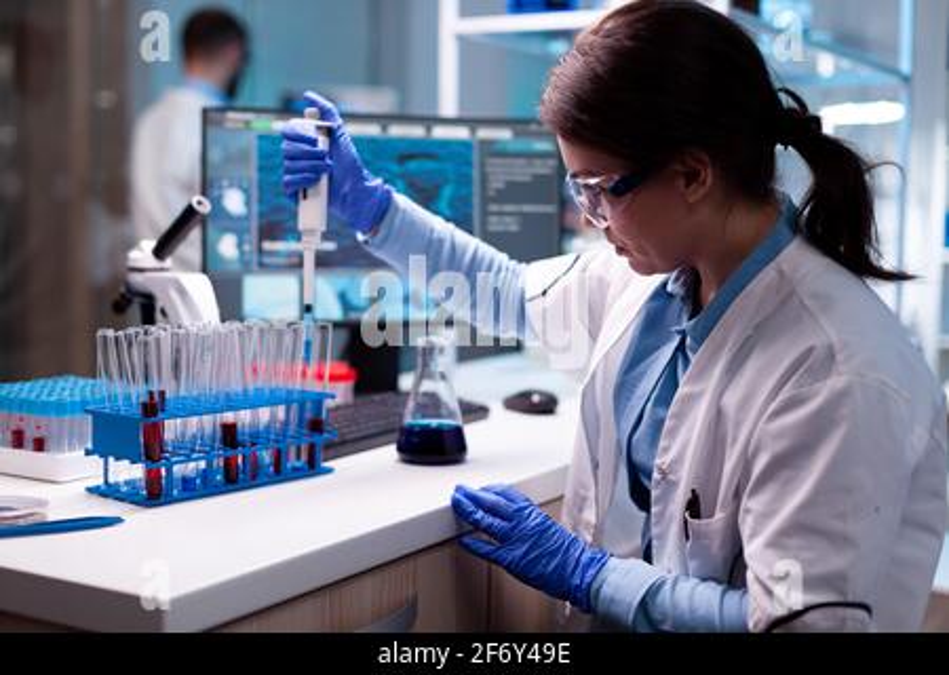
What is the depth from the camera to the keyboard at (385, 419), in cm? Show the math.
Edges: (324, 451), (489, 408)
Real size parallel to the image plane ≈ 23.3 cm
Apparent size = √((489 - 324)² + (451 - 408)²) = 171 px
Focal length ≈ 1200 px
Depth = focal length · real size / apparent size = 1200 · 23.3 / 171 = 163.5 cm
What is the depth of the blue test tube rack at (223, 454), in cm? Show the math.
Edges: (89, 452), (327, 441)
Real size parallel to the image plane ≈ 25.7 cm
Apparent size = √((327 - 89)² + (452 - 441)²) = 238 px
Depth = focal length · real size / apparent size = 1200 · 25.7 / 238 = 129.6 cm
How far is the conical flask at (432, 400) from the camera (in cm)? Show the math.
Edges: (433, 336), (432, 465)
Real size parallel to the image plane ≈ 16.2 cm
Apparent size = √((433 - 432)² + (465 - 336)²) = 129 px
Depth = focal length · real size / apparent size = 1200 · 16.2 / 129 = 150.7 cm
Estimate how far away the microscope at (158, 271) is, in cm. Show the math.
Edges: (196, 194), (196, 323)
Real size parallel to the image plane ≈ 16.6 cm
Apparent size = 323 - 194 = 129 px
Depth = focal length · real size / apparent size = 1200 · 16.6 / 129 = 154.4 cm
